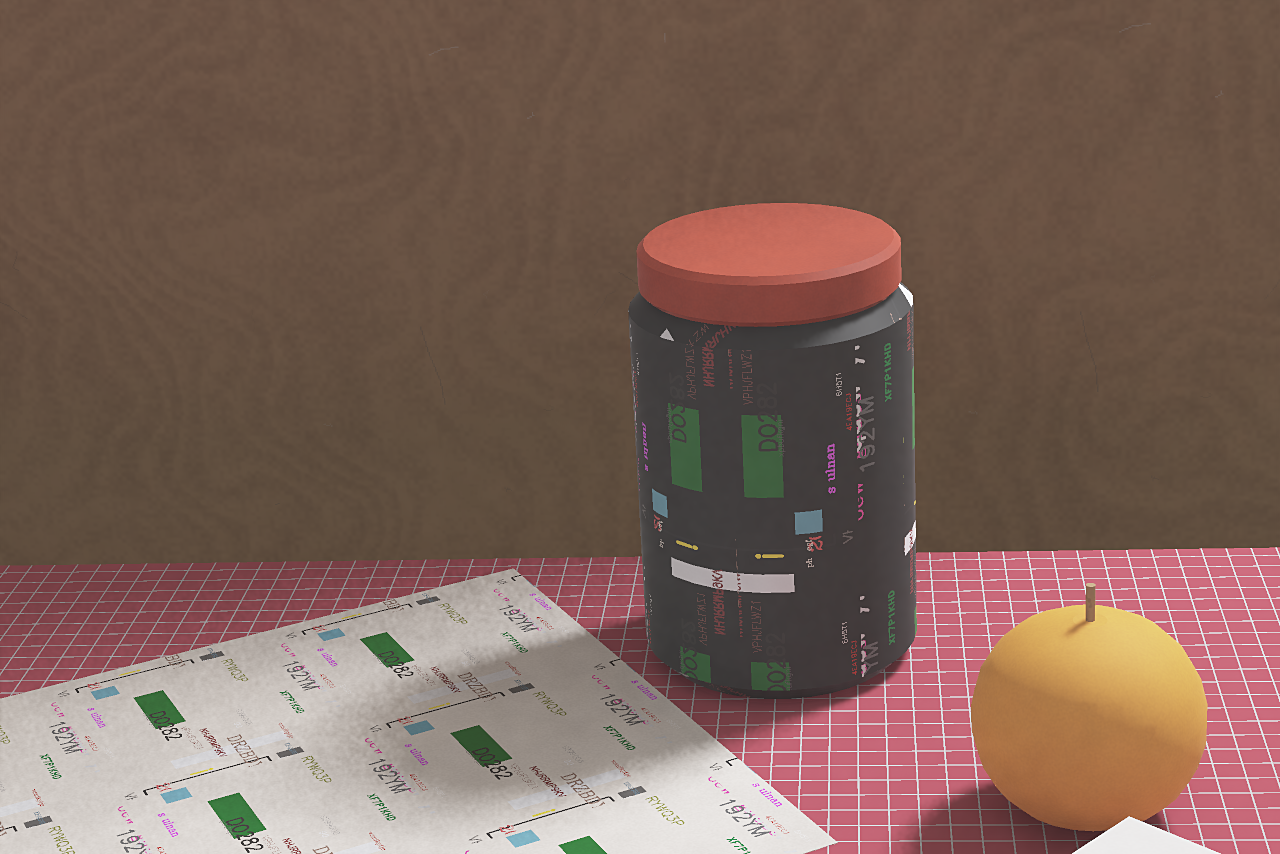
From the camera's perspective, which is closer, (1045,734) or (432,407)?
(1045,734)

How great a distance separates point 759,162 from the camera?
894 millimetres

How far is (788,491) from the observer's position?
2.277 feet

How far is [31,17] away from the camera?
2.938 ft

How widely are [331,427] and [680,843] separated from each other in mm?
342

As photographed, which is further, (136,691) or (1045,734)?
(136,691)

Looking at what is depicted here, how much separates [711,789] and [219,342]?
1.132 feet

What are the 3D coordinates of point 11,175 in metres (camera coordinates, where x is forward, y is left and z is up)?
(0.919, 0.238, 0.095)

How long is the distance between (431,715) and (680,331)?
140mm

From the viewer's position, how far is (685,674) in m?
0.730

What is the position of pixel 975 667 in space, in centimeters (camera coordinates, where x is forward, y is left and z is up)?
(73.8, -10.2, -7.3)

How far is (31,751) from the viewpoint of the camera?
718 millimetres

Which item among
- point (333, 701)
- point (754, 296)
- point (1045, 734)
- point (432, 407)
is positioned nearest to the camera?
point (1045, 734)

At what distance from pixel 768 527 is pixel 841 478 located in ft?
0.083

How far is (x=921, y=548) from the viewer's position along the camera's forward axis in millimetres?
945

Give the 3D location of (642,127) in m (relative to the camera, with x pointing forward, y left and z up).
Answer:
(0.892, -0.001, 0.110)

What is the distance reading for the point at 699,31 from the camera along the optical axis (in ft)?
2.880

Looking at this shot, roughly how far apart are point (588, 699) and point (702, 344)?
0.120 m

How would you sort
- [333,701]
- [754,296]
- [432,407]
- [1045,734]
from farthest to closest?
[432,407], [333,701], [754,296], [1045,734]

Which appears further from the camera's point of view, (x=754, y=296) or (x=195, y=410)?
(x=195, y=410)

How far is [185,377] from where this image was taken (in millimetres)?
943

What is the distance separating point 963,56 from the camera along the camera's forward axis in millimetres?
873

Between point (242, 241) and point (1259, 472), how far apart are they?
39.7cm
